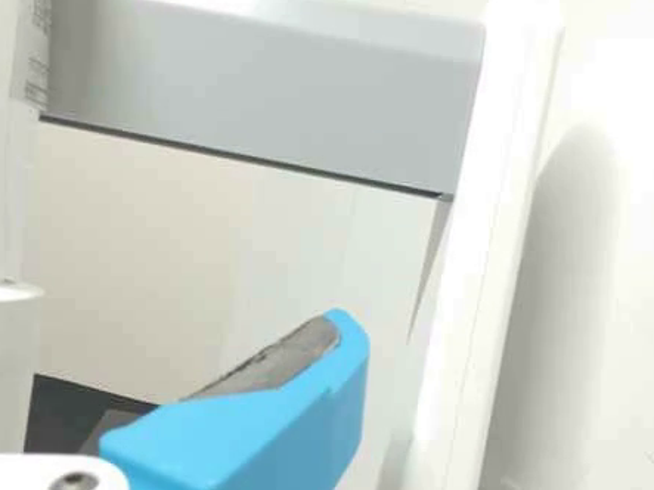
Query: how far behind pixel (166, 96), depth-wise, is pixel (549, 127)?
Result: Measured from the camera, pixel (549, 127) sits behind pixel (166, 96) by 1.8 in.
Query: I'm trying to tell which is farther from the camera, pixel (301, 242) or pixel (617, 316).
Result: Given pixel (301, 242) and pixel (617, 316), the farther one from the lens is pixel (301, 242).
Query: what depth is pixel (396, 2) at
Result: The range from the camera to pixel (396, 2) is 12.7 in.
